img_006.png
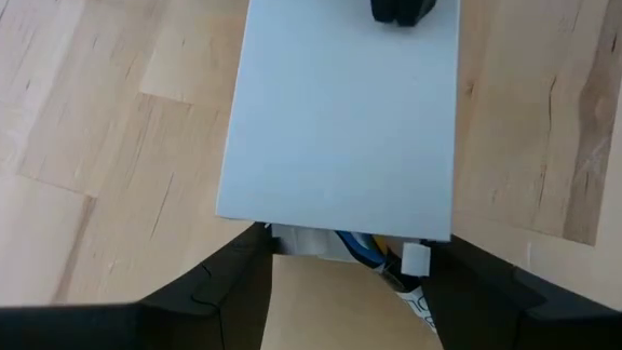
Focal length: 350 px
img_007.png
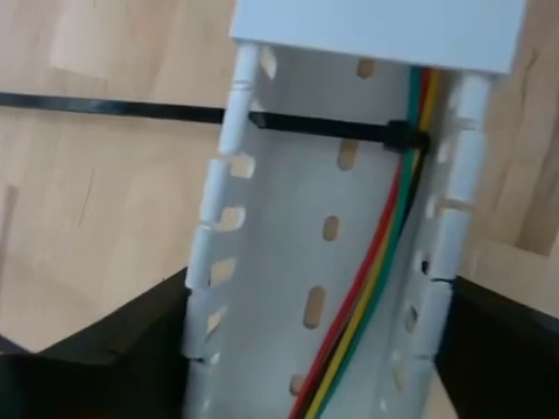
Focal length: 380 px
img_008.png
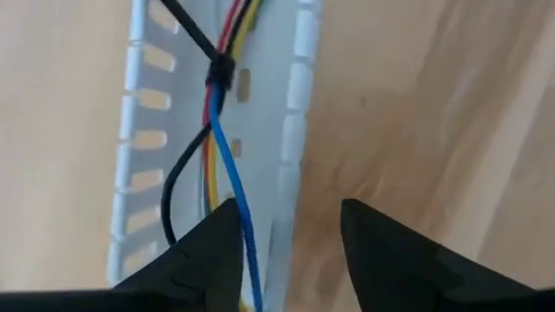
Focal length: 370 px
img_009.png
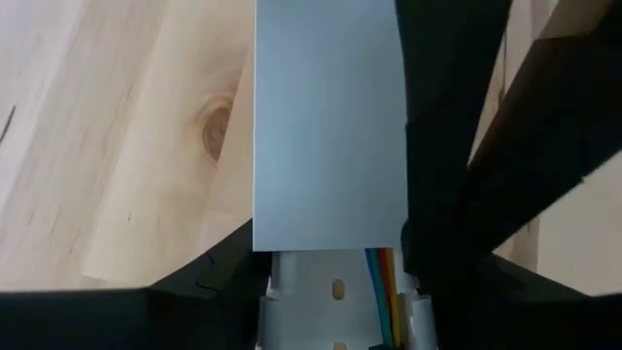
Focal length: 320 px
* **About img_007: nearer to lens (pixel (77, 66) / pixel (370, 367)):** Pixel (370, 367)
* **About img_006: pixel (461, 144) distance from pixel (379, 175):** 2.1 inches
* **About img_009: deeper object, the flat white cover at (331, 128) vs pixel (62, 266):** Pixel (62, 266)
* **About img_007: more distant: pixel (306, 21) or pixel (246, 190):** Pixel (246, 190)
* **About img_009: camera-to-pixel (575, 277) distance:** 3.9 inches
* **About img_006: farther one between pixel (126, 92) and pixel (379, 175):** Pixel (126, 92)
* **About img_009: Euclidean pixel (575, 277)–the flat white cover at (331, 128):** 3.6 inches
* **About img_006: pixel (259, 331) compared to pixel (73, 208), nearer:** Pixel (259, 331)
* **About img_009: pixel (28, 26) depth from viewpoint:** 5.1 inches
